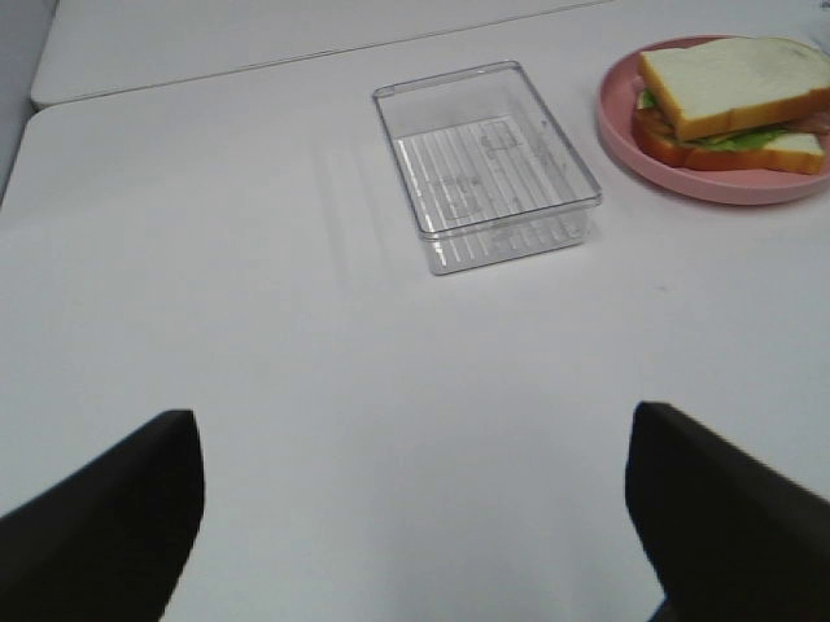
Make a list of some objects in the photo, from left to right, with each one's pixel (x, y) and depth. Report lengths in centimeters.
- clear plastic basket: [488, 174]; 54.3 cm
- pink plate: [619, 88]; 58.6 cm
- sandwich: [725, 103]; 48.8 cm

